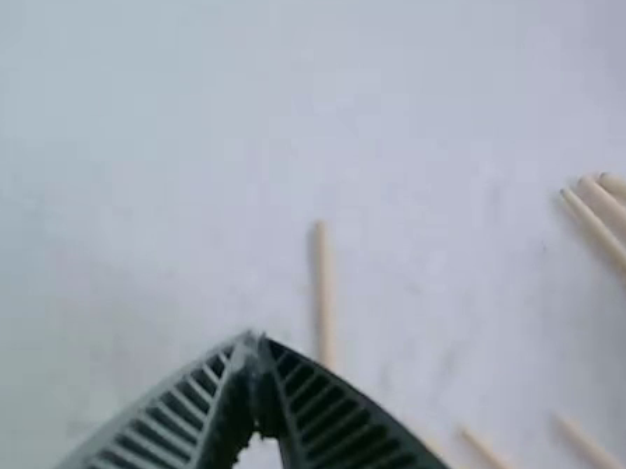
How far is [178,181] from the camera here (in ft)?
0.707

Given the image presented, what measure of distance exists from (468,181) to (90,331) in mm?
131

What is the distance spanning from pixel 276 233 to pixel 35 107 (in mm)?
103

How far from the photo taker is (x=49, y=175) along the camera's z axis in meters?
0.216

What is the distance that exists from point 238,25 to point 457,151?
9.7 centimetres

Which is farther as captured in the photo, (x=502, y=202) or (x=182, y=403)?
(x=502, y=202)

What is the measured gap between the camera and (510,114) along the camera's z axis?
0.227m

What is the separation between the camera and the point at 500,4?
24.7 cm

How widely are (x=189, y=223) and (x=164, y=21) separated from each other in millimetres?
89

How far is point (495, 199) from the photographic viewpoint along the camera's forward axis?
0.699ft

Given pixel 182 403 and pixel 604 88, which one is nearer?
pixel 182 403

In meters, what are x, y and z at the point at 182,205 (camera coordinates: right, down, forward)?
(-0.044, -0.010, 0.212)

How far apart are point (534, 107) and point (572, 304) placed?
7.2cm

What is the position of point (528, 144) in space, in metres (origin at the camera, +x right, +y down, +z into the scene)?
(0.073, -0.031, 0.222)

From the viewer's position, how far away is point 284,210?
0.693 ft

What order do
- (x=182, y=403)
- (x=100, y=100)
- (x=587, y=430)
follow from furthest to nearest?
(x=100, y=100), (x=587, y=430), (x=182, y=403)

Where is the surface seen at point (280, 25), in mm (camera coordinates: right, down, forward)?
(-12, -80, 243)

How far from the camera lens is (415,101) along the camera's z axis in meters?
0.229

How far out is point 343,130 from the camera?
0.735ft

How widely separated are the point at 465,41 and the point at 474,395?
0.425ft

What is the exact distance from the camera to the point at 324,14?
0.245 m

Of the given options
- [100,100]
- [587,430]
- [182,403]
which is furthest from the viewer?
[100,100]
